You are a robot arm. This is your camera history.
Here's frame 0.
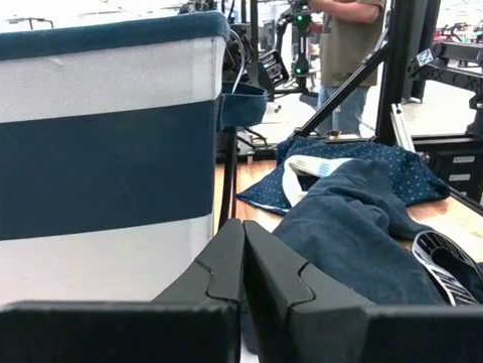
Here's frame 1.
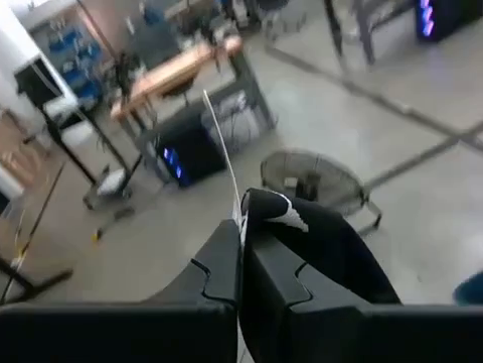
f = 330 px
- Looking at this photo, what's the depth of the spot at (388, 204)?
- 187.9 cm.
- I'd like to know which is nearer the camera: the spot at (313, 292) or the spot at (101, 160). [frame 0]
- The spot at (313, 292).
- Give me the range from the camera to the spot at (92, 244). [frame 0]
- 17.8 cm.
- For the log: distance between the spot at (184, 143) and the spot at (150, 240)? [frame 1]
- 85.5 cm.
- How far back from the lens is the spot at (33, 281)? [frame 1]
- 261.4 cm.
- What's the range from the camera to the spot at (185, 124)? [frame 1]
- 265.8 cm.
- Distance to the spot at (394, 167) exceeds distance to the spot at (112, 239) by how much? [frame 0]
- 50.9 cm.
